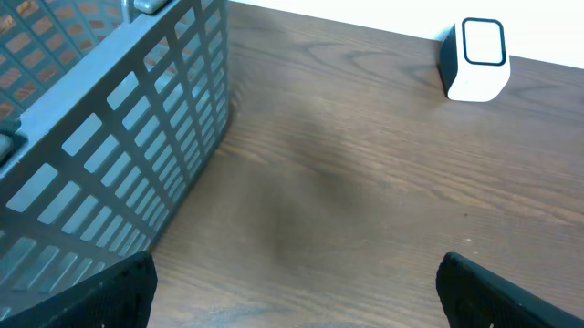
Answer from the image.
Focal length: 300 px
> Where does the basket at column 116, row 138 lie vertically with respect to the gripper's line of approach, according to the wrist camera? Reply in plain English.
It's 0.1 inches up.
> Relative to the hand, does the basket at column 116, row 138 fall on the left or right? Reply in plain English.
That's left.
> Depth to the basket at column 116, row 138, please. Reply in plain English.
Roughly 7.6 inches.
